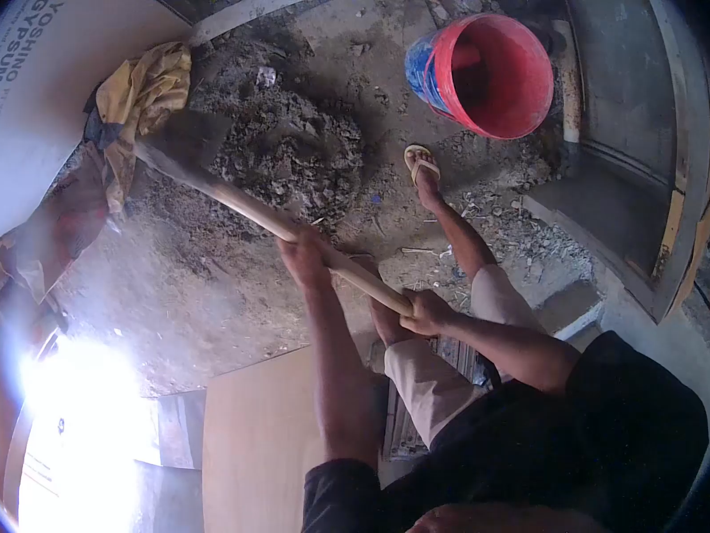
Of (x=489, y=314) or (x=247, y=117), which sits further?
(x=247, y=117)

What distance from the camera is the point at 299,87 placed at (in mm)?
711

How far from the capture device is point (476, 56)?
589 millimetres

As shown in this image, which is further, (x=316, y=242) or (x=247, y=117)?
(x=247, y=117)

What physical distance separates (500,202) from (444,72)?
78.8 cm

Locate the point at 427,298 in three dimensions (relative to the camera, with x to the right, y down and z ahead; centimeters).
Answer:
(14.0, 6.1, 51.2)

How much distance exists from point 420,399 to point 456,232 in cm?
49.6

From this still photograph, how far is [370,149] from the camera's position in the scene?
88.4cm

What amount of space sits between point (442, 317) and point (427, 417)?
0.282 metres

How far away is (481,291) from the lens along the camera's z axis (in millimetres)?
656

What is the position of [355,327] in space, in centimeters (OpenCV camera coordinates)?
(0.4, 30.5, 133.7)

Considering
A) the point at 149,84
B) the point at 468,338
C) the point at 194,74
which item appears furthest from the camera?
the point at 194,74

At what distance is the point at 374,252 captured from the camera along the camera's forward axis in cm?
111.9

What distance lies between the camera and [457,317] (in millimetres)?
476

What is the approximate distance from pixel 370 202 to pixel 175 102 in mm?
806

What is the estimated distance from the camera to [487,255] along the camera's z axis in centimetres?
73.7

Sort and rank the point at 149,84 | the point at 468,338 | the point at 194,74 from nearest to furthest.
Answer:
1. the point at 468,338
2. the point at 149,84
3. the point at 194,74

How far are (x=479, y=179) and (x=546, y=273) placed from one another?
824mm

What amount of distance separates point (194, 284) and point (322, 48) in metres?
1.092

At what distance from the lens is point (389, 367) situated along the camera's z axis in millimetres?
763

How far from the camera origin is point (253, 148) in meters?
0.769

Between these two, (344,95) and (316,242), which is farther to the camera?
(344,95)

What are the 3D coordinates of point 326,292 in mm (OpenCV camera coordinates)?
(-46, 43, 443)
